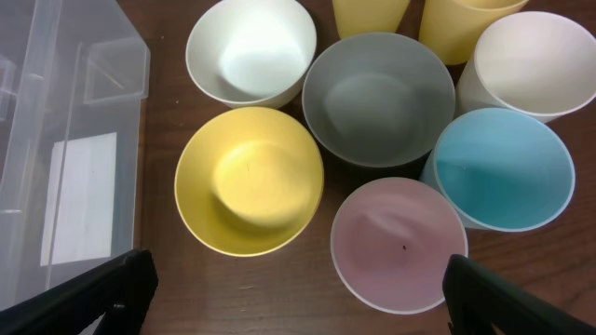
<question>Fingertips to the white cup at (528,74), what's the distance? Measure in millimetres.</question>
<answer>Approx. 257 mm</answer>
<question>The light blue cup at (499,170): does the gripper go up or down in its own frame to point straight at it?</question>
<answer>Down</answer>
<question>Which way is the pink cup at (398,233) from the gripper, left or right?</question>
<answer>Right</answer>
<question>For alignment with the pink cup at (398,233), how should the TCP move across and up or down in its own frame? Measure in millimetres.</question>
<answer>Right 84 mm, then down 82 mm</answer>
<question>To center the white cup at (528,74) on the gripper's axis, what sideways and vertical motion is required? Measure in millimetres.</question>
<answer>Right 184 mm, then up 39 mm</answer>
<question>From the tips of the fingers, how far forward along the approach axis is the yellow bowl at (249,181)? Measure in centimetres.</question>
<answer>Approx. 17.5 cm</answer>
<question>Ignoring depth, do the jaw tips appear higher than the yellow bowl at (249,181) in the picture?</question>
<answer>No</answer>
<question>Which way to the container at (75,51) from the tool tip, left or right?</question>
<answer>Left</answer>
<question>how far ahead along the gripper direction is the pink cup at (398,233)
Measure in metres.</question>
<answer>Approx. 0.132 m</answer>
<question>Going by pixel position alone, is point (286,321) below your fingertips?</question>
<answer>Yes</answer>
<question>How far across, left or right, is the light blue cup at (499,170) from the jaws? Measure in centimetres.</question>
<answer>Right 15.7 cm</answer>
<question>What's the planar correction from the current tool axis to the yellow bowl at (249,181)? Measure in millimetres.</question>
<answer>Left 44 mm, then down 58 mm</answer>
